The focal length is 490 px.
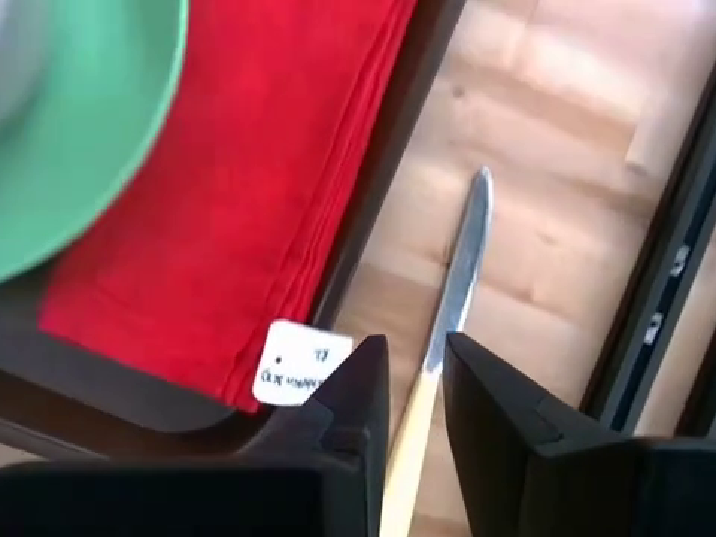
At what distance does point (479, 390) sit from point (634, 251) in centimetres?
21.6

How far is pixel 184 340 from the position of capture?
21.9 cm

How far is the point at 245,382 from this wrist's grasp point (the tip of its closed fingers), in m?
0.121

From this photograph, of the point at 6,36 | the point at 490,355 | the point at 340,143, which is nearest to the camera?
the point at 490,355

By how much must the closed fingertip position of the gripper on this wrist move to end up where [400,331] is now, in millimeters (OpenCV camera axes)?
(9, 13, 131)

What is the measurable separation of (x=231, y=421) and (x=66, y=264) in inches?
4.12

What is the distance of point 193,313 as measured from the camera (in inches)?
8.71

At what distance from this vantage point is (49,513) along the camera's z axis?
35 mm

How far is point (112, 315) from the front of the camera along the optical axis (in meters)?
0.221

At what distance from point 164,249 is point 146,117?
0.194 feet

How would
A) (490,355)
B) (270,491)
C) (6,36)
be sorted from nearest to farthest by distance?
1. (270,491)
2. (490,355)
3. (6,36)

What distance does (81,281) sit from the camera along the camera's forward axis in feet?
0.723

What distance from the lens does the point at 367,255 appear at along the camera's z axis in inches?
9.41

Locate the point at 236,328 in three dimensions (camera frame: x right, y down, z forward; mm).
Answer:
(-54, 27, 217)

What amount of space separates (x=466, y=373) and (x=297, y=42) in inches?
7.86

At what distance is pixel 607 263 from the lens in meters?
0.248

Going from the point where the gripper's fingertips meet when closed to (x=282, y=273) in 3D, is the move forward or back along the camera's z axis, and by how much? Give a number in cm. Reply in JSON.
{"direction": "forward", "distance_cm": 11.0}

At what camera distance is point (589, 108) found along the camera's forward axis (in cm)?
24.6

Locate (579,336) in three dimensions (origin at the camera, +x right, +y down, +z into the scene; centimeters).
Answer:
(11.5, 3.5, 24.6)

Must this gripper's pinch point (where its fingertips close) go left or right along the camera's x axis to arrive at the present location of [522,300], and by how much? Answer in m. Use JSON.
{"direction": "right", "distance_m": 0.072}

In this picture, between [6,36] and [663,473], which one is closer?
[663,473]

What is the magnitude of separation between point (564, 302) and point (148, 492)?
0.244 metres

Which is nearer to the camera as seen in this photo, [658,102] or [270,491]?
[270,491]

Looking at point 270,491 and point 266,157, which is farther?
point 266,157

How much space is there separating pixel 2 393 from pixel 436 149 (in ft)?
0.774

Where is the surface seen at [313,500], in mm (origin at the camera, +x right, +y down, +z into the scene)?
(-3, 17, 35)

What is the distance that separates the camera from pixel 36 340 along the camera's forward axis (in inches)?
9.03
